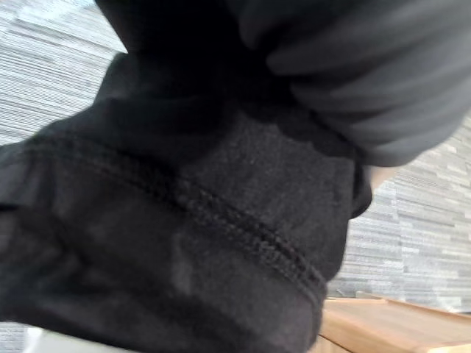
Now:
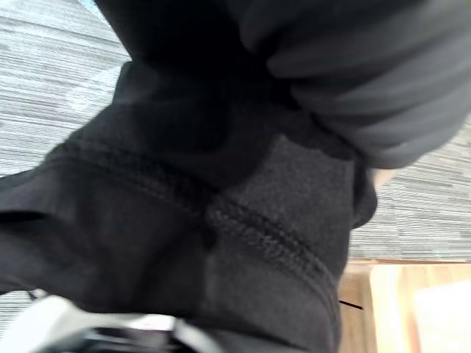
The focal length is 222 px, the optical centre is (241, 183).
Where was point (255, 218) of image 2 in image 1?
moved
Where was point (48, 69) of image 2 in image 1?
[90, 86]
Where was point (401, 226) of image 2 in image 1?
[406, 263]
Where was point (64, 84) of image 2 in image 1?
hidden
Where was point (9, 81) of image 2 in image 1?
[52, 95]
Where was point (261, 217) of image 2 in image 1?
moved
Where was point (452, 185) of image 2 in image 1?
[454, 225]
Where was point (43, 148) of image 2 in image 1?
hidden
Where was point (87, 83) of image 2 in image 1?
hidden
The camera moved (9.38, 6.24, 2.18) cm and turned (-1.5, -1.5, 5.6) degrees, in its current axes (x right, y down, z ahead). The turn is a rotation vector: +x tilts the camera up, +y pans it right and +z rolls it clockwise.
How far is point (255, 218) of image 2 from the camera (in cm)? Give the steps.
In image 1: it moved, so can't triangulate
Estimated depth ~ 6.3 cm
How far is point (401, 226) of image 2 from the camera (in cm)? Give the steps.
In image 1: (406, 263)
Lens distortion: small
Without the rotation = (406, 263) rotated by (1.5, 1.5, -5.6) degrees = (421, 241)
Shift in x = 421 - 401 = 20 px
Pixels from centre = 421 - 241 = 180 px
Depth = (focal length * move right - pixels from centre * move ahead) / shift = (222 * 9.38 - 180 * 2.18) / 20 = (2082.36 - 392.4) / 20 = 1689.96 / 20 = 84.5 cm
